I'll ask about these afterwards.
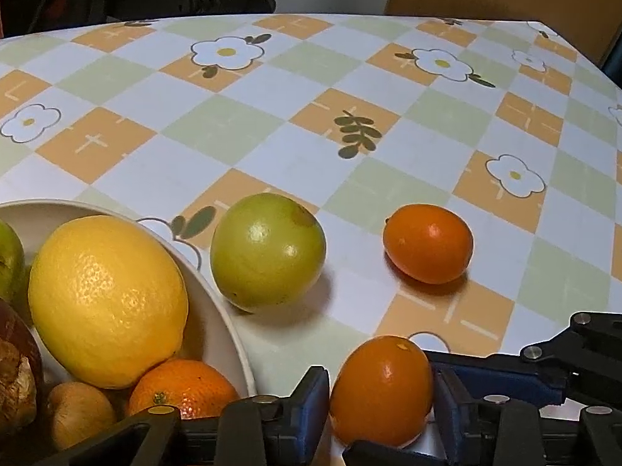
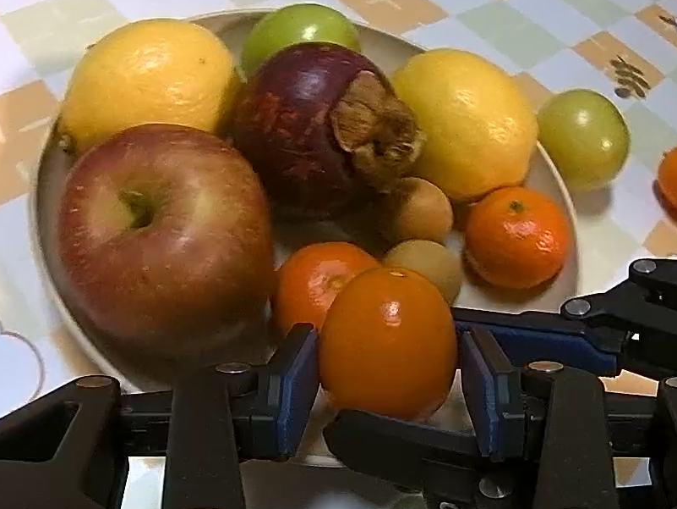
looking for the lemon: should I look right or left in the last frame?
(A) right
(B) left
(A) right

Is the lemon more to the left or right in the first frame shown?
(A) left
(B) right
(A) left

